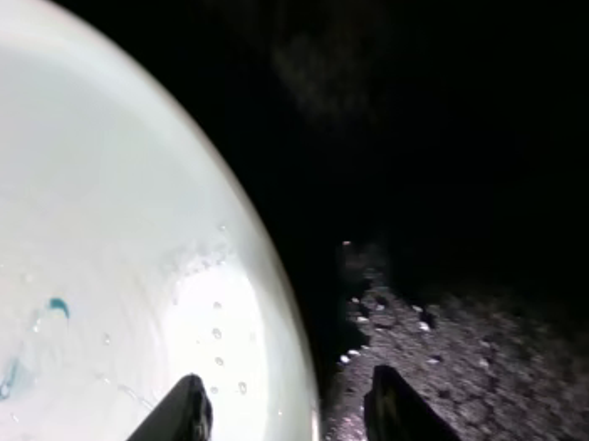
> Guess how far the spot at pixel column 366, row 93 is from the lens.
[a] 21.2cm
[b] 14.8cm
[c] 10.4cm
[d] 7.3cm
c
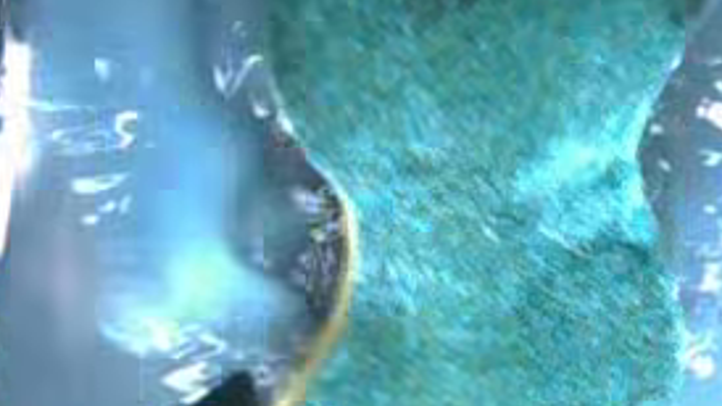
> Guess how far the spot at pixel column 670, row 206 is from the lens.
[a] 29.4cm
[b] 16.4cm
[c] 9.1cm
b
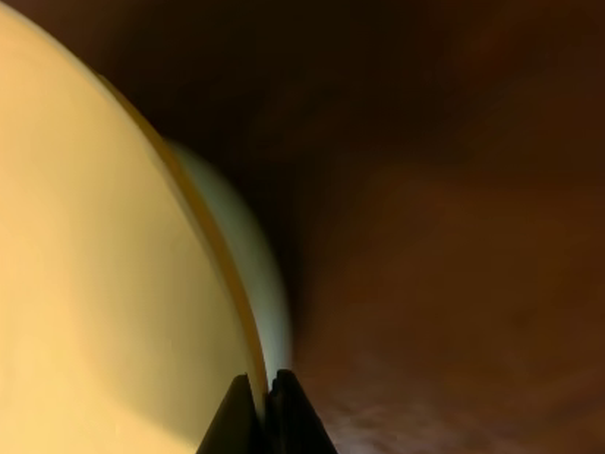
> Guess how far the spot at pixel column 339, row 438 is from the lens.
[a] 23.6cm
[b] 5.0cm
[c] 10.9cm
a
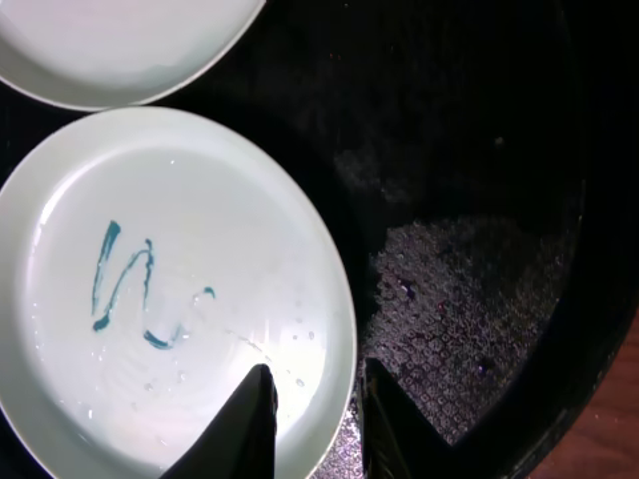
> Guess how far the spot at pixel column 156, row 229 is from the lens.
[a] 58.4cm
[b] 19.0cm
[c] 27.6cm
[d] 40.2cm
b
